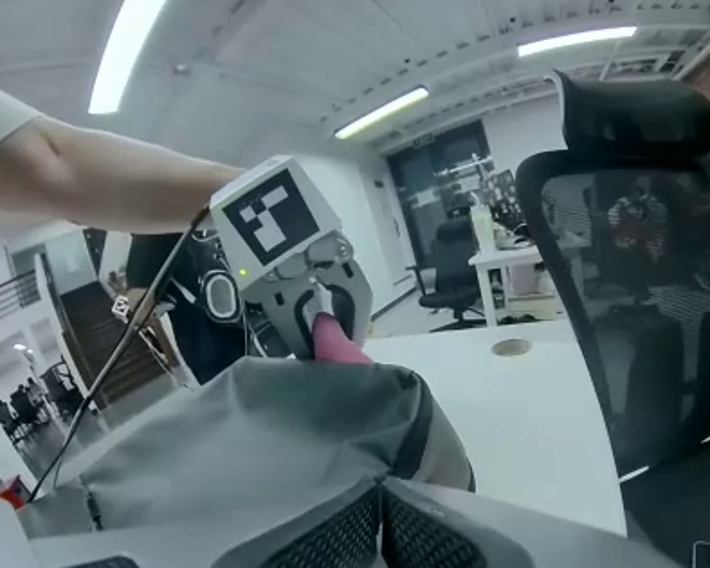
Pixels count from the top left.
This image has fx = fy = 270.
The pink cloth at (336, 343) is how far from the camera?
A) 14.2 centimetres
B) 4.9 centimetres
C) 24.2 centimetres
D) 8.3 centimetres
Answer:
C
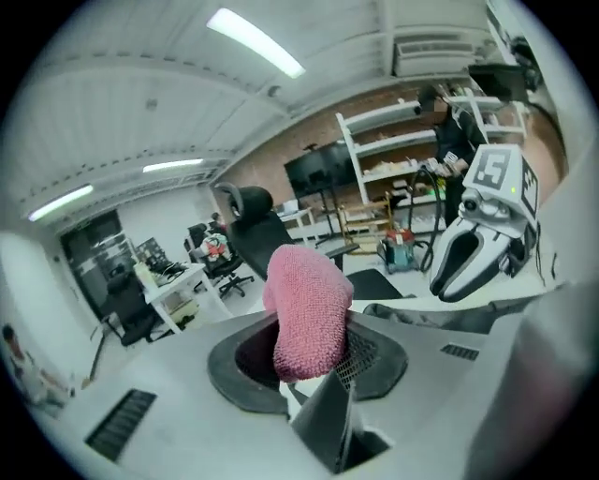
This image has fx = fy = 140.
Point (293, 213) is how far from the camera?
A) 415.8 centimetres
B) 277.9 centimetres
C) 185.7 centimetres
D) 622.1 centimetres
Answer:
B
